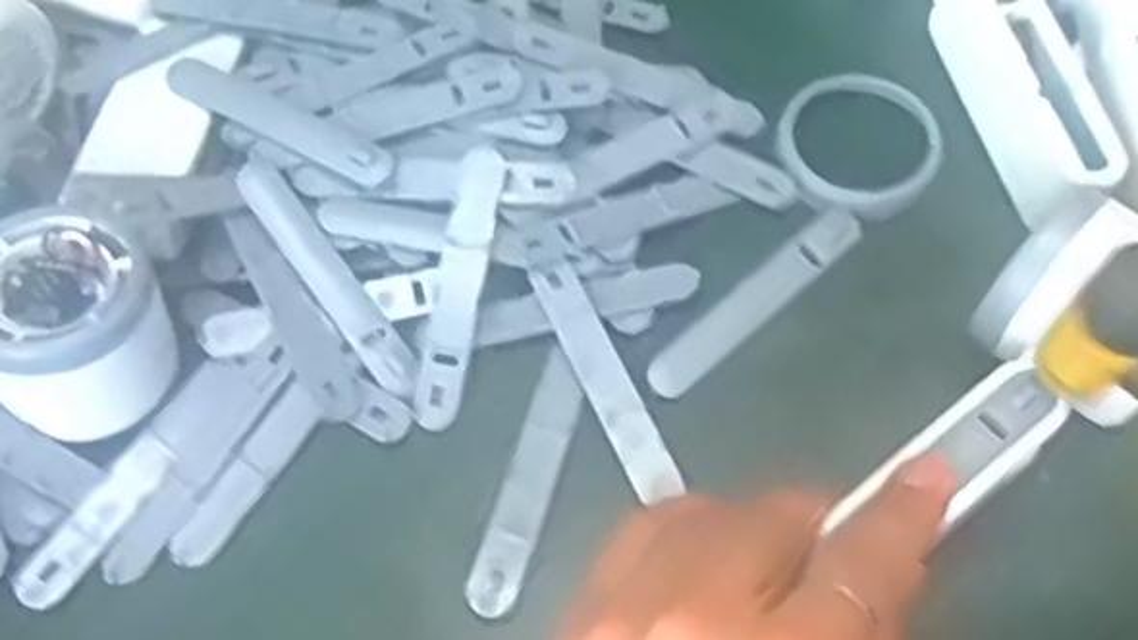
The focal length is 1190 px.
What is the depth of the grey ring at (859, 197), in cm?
42.7
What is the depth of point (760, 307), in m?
0.398
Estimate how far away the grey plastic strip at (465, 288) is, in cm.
39.3
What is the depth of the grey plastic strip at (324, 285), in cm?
39.9
